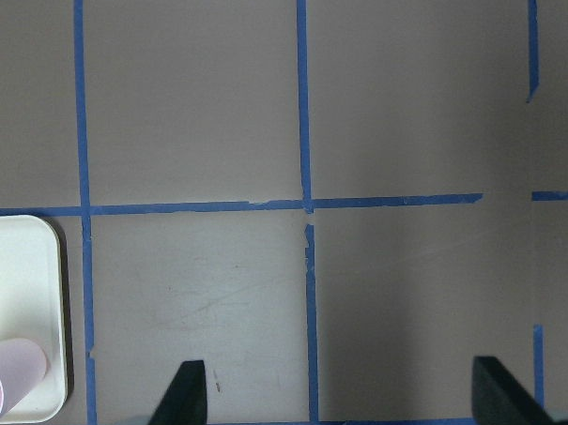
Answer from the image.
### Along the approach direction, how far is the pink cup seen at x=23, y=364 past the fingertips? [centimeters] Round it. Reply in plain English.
The forward offset of the pink cup seen at x=23, y=364 from the gripper's fingertips along the tool axis is 26 centimeters.

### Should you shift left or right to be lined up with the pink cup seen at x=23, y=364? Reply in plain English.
To reach the pink cup seen at x=23, y=364, the hand has to go left.

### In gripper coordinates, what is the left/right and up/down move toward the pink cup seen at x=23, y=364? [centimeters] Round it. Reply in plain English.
To center the pink cup seen at x=23, y=364 on the tool axis, the gripper moves 29 centimeters left and 13 centimeters down.

